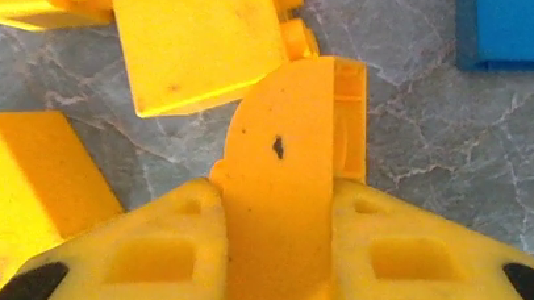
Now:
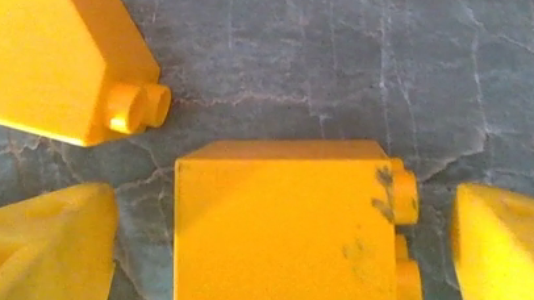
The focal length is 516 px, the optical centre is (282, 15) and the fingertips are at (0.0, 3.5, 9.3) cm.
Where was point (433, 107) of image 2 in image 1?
out of view
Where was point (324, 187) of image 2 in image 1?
out of view
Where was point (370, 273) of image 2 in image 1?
[258, 22]
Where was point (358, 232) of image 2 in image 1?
out of view
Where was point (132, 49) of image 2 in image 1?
out of view
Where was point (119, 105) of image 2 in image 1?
out of view
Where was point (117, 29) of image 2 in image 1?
out of view
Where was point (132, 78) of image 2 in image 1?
out of view
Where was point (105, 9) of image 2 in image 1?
out of view
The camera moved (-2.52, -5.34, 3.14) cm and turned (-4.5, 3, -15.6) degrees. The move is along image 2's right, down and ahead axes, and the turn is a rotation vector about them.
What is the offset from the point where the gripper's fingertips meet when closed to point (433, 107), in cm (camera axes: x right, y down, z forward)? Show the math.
Same point in image 1: out of view, so can't triangulate
Estimated depth ≈ 11.9 cm
Right of the camera = (x - centre x) * depth / focal length = (433 - 282) * 11.9 / 516 = 3.5 cm
Down from the camera = (y - centre y) * depth / focal length = (107 - 15) * 11.9 / 516 = 2.1 cm
From the fingertips = (right, down, depth) - fingertips = (3.5, 2.1, 11.9) - (0.0, 3.5, 9.3) = (3.5, -1.4, 2.6) cm
Would closing now pinch that exact spot? no
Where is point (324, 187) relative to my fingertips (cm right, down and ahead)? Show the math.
Same point in image 1: out of view, so can't triangulate
Estimated depth ≈ 8.9 cm
Right of the camera = (x - centre x) * depth / focal length = (324 - 282) * 8.9 / 516 = 0.7 cm
Down from the camera = (y - centre y) * depth / focal length = (187 - 15) * 8.9 / 516 = 3.0 cm
From the fingertips = (right, down, depth) - fingertips = (0.7, 3.0, 8.9) - (0.0, 3.5, 9.3) = (0.7, -0.5, -0.4) cm
Would closing now pinch that exact spot? yes
